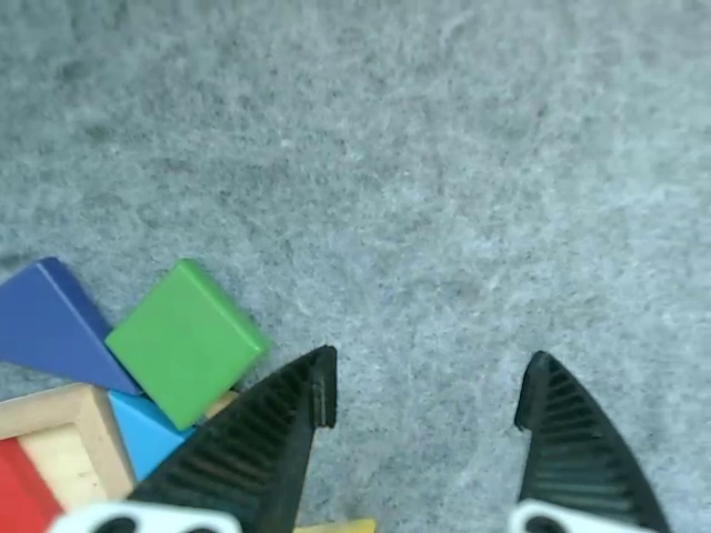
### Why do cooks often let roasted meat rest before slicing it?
Resting helps the meat keep its juices when it is cut.

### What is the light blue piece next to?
The green block and wooden frame

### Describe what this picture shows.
A black two-fingered gripper is held above a grey, felt-like surface, with colourful blocks and part of a wooden frame at the lower left.

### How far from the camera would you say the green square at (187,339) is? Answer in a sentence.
It's 14.0 cm away.

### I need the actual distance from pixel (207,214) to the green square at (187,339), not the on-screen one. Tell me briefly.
roughly 3.6 cm

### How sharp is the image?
Slightly soft and grainy

